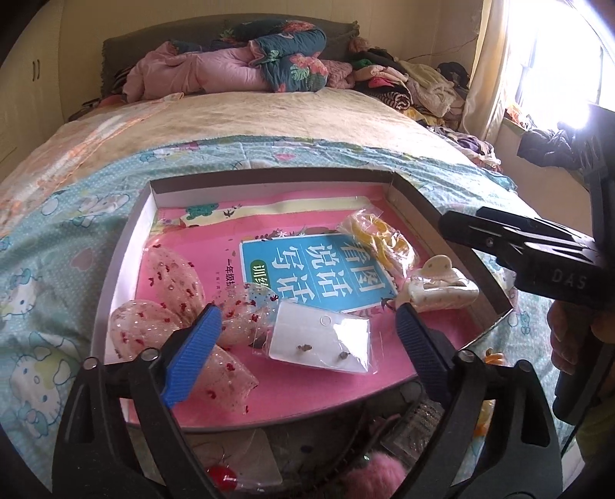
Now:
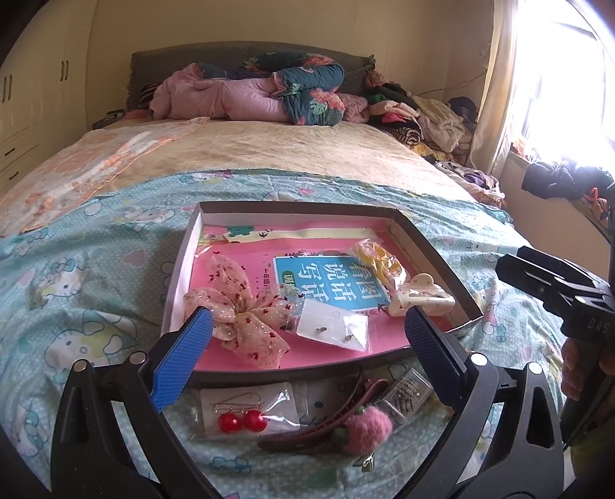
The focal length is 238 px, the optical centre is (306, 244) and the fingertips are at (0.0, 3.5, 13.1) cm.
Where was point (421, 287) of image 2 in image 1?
[437, 274]
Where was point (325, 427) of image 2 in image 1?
[316, 489]
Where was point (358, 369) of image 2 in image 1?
[360, 404]
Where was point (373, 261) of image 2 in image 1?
[372, 239]
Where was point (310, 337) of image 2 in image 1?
[288, 360]
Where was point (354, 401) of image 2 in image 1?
[354, 450]
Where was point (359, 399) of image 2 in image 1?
[361, 448]
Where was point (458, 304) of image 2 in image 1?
[481, 292]
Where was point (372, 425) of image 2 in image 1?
[379, 484]
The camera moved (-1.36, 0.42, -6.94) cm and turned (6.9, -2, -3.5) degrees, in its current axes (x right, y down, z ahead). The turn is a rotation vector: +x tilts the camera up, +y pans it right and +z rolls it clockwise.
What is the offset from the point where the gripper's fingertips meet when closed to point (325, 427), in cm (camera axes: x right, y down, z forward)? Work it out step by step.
In image 1: (316, 489)
Lens distortion: too large to triangulate
Estimated depth: about 12.2 cm
Right of the camera: about 1.2 cm
Down from the camera: about 12.1 cm
Offset = (right, down, depth) - fingertips = (1.2, 12.1, 12.2) - (0.0, 3.5, 13.1) = (1.2, 8.6, -0.9) cm
Would closing now pinch that exact spot? no
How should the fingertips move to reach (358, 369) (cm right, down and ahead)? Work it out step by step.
In image 1: (360, 404)
Lens distortion: too large to triangulate
Estimated depth: about 16.6 cm
Right of the camera: about 4.1 cm
Down from the camera: about 9.9 cm
Offset = (right, down, depth) - fingertips = (4.1, 9.9, 16.6) - (0.0, 3.5, 13.1) = (4.1, 6.4, 3.5) cm
Would closing now pinch that exact spot? no
